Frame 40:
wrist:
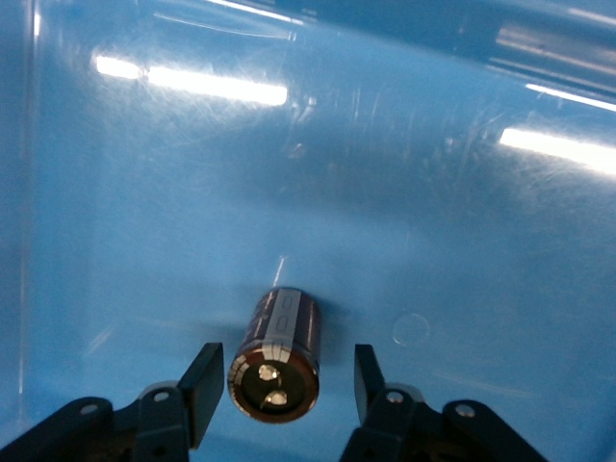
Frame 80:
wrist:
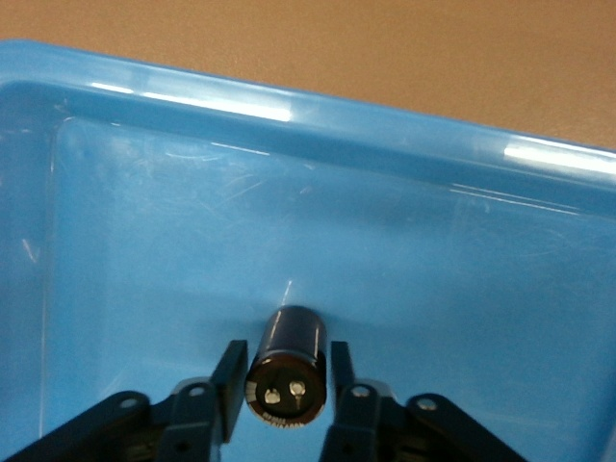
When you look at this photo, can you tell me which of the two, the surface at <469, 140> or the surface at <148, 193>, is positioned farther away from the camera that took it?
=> the surface at <148, 193>
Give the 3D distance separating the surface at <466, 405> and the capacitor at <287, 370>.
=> 10.5 centimetres
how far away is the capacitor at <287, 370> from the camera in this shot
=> 13.3 centimetres
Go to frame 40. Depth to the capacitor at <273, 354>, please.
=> 11.8 centimetres
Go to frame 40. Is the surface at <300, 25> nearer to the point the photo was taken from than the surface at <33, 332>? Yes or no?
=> yes
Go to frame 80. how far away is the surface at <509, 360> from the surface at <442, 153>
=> 11.2 centimetres
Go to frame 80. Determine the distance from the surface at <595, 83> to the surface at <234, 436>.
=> 23.3 centimetres
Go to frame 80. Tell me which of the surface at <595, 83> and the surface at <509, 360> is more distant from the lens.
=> the surface at <509, 360>
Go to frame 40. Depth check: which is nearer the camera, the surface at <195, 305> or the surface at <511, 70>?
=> the surface at <511, 70>
